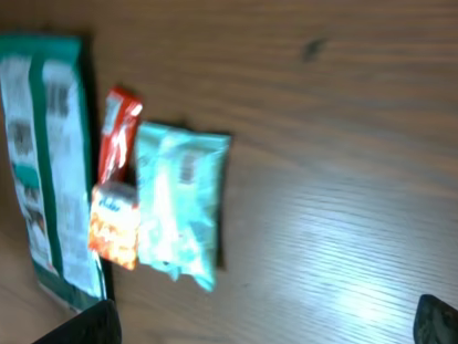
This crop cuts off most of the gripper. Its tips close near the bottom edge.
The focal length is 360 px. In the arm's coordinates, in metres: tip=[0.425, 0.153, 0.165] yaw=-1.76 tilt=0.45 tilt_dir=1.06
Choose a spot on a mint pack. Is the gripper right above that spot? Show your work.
Mint pack: pixel (179, 199)
Spot straight below the gripper: (368, 183)
Offset right in the image ≈ -0.143 m
Offset up in the image ≈ -0.024 m
Image right, in the arm's axes = (cos(yaw), sin(yaw)) = (cos(-1.76), sin(-1.76)) = (-0.188, -0.982)
Image up, in the arm's axes = (-sin(yaw), cos(yaw)) = (0.982, -0.188)
Move = offset right × image right + offset up × image up = -0.143 × (-0.188, -0.982) + (-0.024) × (0.982, -0.188) = (0.003, 0.145) m
Goal = tip + move = (0.425, 0.153) + (0.003, 0.145) = (0.428, 0.298) m
Distance to move = √(0.003² + 0.145²) = 0.145 m
Lined up (within 0.02 m)? 0.145 ≥ 0.02, so no
